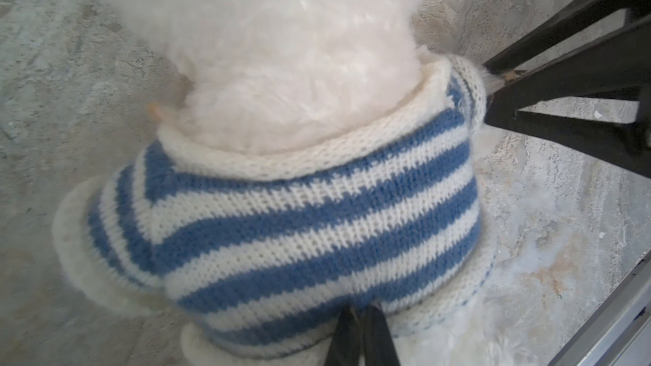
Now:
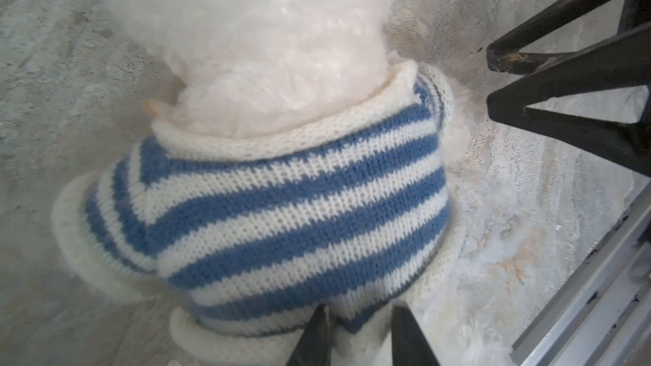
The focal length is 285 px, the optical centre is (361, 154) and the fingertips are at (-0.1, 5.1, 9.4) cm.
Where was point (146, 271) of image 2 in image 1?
[154, 288]
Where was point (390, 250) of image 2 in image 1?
[408, 278]
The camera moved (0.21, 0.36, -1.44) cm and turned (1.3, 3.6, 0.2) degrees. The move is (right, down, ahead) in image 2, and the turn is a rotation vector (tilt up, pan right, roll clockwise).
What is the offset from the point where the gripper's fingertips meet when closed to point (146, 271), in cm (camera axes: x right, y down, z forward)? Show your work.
Same point in image 1: (154, 288)
Lens distortion: small
With the camera's turn undone = (154, 288) rotated by (-1.3, -3.6, -0.2) degrees = (123, 304)
Shift in y = 304 − 271 = 33 px
Pixels from centre = 304 − 154 = 150 px
Depth = (focal length × move down − pixels from centre × move ahead) ÷ shift = (285 × 0.36 − 150 × (-1.44)) ÷ 33 = (102.6 − (-216)) ÷ 33 = 318.6 ÷ 33 = 9.7 cm
Right of the camera ≈ -7.3 cm
Down from the camera ≈ 3.7 cm
Offset = (right, down, depth) − fingertips = (-7.3, 3.7, 9.7) − (-0.1, 5.1, 9.4) = (-7.2, -1.4, 0.3) cm
Would the fingertips close on that exact spot? no
